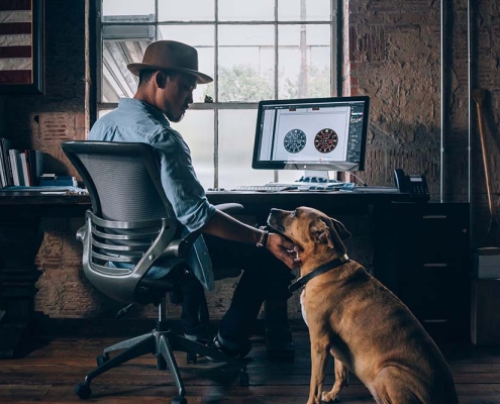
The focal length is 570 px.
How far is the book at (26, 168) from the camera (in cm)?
321.1
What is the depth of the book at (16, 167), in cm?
319.1
